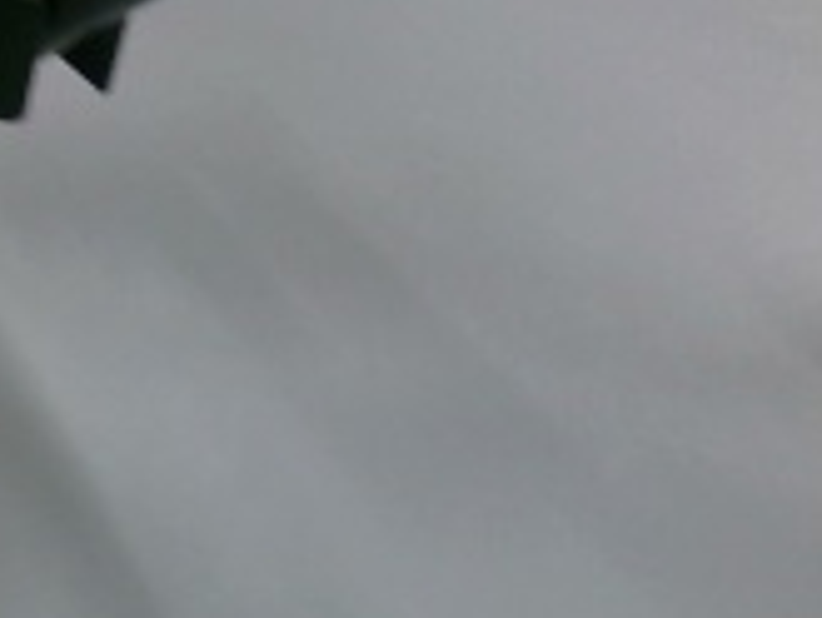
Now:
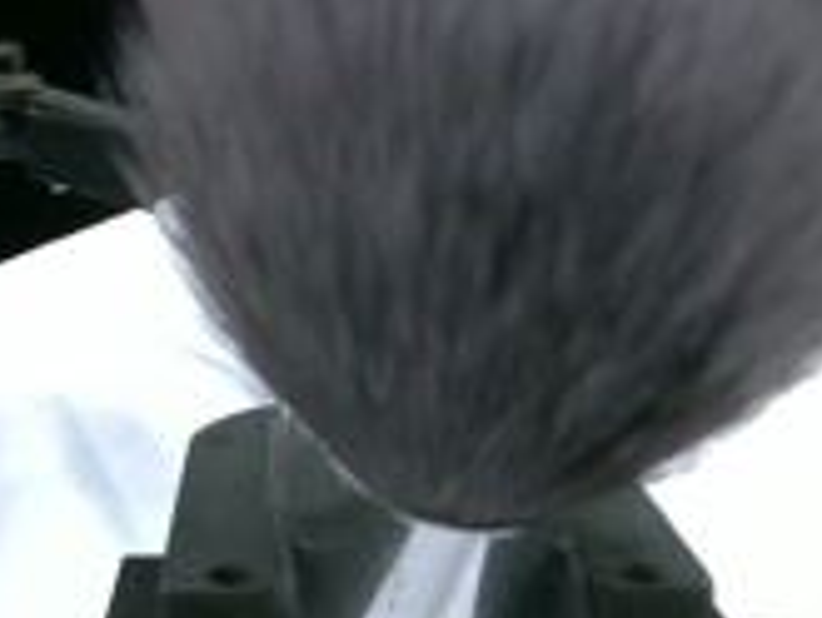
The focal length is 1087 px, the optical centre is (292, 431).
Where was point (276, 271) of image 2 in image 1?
moved
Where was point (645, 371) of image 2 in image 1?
moved
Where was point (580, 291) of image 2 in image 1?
moved
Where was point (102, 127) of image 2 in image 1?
out of view
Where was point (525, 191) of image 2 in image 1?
moved
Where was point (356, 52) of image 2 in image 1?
moved
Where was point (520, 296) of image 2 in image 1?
moved
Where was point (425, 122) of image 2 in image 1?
moved
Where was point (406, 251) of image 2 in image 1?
moved
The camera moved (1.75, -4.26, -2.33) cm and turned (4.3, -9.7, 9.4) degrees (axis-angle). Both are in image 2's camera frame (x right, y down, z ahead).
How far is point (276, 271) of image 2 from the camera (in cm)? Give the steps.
Match in image 1: it moved, so can't triangulate
Estimated depth: about 5.9 cm
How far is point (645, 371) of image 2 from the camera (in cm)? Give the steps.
Match in image 1: it moved, so can't triangulate
Estimated depth: about 5.5 cm
